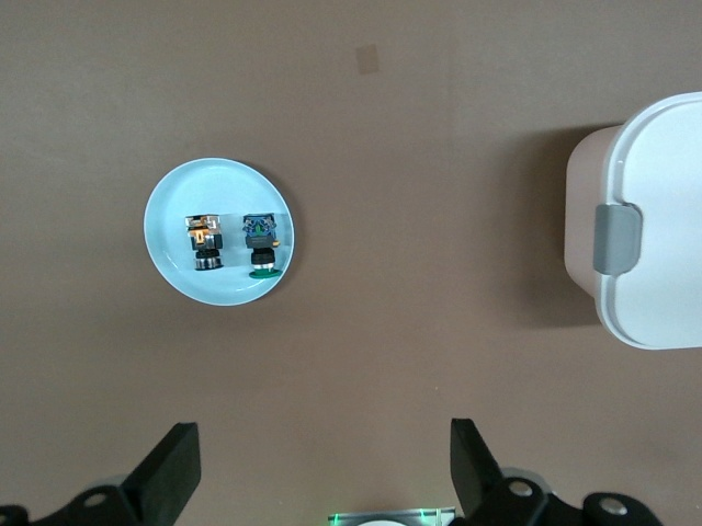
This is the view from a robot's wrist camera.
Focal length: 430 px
(1) What tool-frame translation puts the tip on the plate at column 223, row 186?
A: right: 15.2 cm, up: 13.0 cm, forward: 37.0 cm
B: right: 15.2 cm, down: 13.0 cm, forward: 37.0 cm
C: left: 15.2 cm, down: 13.0 cm, forward: 37.0 cm
D: left: 15.2 cm, up: 13.0 cm, forward: 37.0 cm
Solution: D
